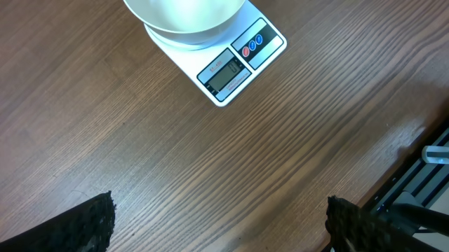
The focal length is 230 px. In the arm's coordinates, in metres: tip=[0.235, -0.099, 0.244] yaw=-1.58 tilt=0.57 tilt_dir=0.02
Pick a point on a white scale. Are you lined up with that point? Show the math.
White scale: pixel (222, 64)
Where the gripper would land: (226, 166)
Offset right in the picture ≈ -0.009 m
Offset up in the picture ≈ 0.155 m
Picture right, in the arm's axes = (cos(yaw), sin(yaw)) = (cos(-1.58), sin(-1.58)) = (-0.009, -1.000)
Picture up, in the arm's axes = (-sin(yaw), cos(yaw)) = (1.000, -0.009)
Move = offset right × picture right + offset up × picture up = -0.009 × (-0.009, -1.000) + 0.155 × (1.000, -0.009) = (0.155, 0.008) m
New position = tip + move = (0.235, -0.099) + (0.155, 0.008) = (0.390, -0.091) m
Distance to move = √(0.155² + 0.008²) = 0.155 m
Lined up (within 0.02 m)? 0.155 ≥ 0.02, so no
